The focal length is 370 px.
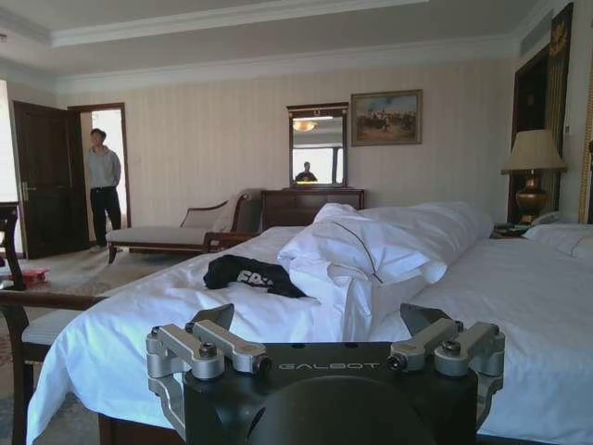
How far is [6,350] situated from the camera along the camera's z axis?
2180 mm

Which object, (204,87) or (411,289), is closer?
(411,289)

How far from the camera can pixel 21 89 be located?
473.1 centimetres

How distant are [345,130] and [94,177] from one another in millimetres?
3305

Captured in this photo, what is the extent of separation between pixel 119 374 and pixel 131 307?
165 mm

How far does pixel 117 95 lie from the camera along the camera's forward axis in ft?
16.41

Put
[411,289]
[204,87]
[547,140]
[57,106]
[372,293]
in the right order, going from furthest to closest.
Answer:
[57,106] → [204,87] → [547,140] → [411,289] → [372,293]

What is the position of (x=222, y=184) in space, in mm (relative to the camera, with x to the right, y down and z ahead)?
(-983, -564, 4782)

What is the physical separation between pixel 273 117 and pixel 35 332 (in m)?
3.82

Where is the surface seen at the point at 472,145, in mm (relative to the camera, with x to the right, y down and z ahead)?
(1936, -912, 4034)

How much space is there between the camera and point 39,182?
4781 millimetres

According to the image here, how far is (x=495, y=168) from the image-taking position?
399.8 cm

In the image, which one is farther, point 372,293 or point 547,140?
point 547,140

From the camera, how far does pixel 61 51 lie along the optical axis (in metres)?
4.13

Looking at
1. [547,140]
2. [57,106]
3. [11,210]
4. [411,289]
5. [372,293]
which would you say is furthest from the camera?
[57,106]

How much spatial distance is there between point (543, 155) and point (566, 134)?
317mm

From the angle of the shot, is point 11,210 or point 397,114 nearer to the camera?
point 11,210

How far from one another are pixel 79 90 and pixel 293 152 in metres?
3.28

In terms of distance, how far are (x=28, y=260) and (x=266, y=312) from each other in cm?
507.2

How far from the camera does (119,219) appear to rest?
5072 millimetres

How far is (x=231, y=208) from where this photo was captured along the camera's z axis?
433.9 cm

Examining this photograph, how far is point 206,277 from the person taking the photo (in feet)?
3.59

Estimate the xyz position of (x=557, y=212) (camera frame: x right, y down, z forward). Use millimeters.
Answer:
(1839, -101, 2563)
